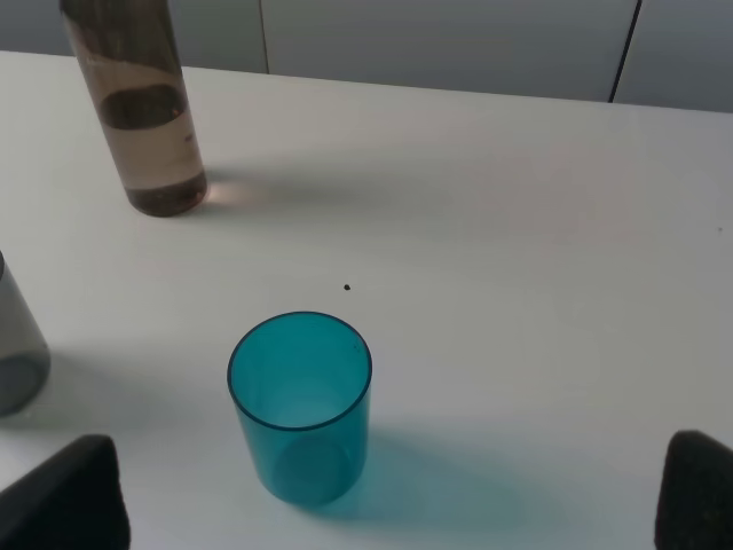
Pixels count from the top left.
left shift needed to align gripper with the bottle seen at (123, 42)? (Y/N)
Y
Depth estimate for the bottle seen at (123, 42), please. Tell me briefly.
That's 0.443m.
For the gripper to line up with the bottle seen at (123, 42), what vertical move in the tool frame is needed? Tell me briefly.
Estimate: 0.038m up.
